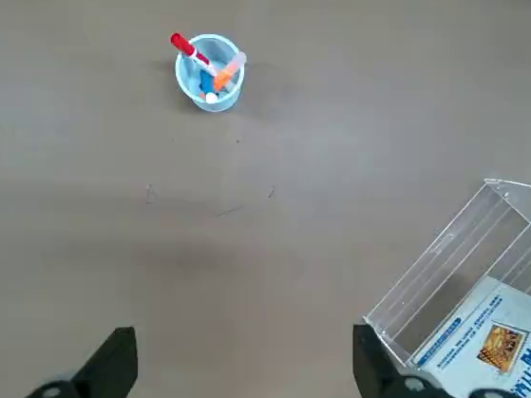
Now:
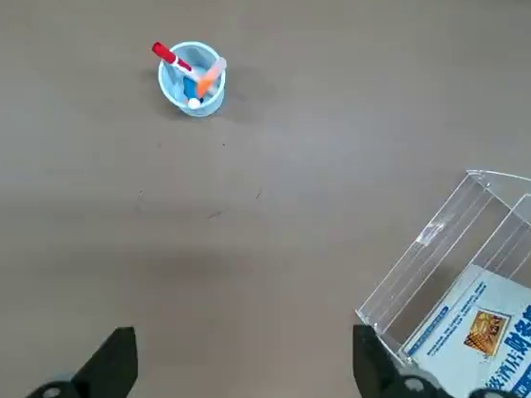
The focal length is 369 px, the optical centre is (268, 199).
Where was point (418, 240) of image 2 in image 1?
[431, 248]
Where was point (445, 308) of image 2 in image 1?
[458, 319]
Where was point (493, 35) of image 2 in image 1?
[520, 41]
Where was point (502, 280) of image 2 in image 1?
[518, 294]
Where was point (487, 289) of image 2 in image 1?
[503, 302]
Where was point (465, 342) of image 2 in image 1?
[479, 356]
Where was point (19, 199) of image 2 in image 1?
[29, 187]
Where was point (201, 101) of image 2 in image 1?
[218, 95]
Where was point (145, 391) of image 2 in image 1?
[146, 388]
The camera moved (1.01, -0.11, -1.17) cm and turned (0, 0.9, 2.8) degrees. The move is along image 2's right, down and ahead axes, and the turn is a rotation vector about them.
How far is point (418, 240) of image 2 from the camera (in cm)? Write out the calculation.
In image 1: (431, 248)
Lens distortion: small
Corrected for the turn = (431, 248) rotated by (0, -0.9, -2.8) degrees = (426, 240)
Disparity in x = 426 - 418 = 8 px, too small to triangulate
Depth by eye: about 63.4 cm
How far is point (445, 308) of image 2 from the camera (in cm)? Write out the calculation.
In image 1: (458, 319)
Lens distortion: small
Corrected for the turn = (458, 319) rotated by (0, -0.9, -2.8) degrees = (456, 309)
Disparity in x = 456 - 445 = 11 px
Pixels from centre = 456 - 268 = 188 px
Depth = (focal length * move right - pixels from centre * move ahead) / disparity = (369 * 1.01 - 188 * (-1.17)) / 11 = (372.69 - (-219.96)) / 11 = 592.65 / 11 = 53.9 cm
